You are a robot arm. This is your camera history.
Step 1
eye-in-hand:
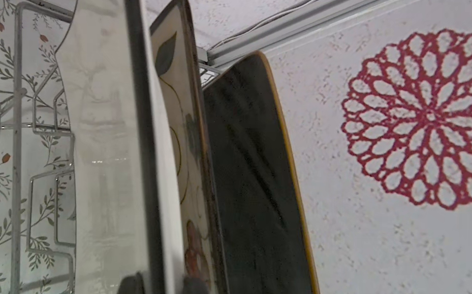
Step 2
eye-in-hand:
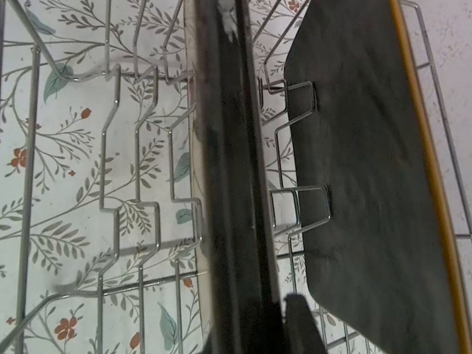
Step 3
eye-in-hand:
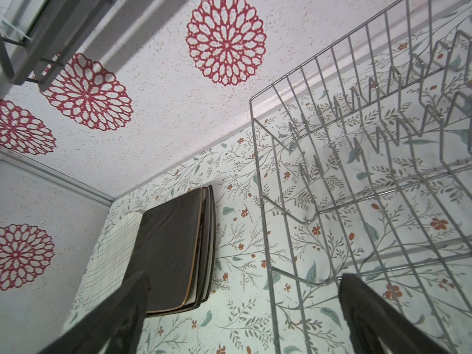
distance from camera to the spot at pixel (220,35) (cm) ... 41.4
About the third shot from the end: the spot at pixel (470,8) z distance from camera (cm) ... 47.0
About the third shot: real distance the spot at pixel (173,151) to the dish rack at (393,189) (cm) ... 59.5
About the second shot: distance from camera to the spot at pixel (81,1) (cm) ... 27.4
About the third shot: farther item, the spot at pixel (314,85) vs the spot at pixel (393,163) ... spot at pixel (314,85)
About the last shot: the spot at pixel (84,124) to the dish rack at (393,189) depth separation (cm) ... 33.9
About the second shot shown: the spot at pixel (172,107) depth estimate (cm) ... 29.7
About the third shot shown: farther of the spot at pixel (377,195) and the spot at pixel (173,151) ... spot at pixel (173,151)
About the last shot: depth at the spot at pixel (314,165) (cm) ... 34.8
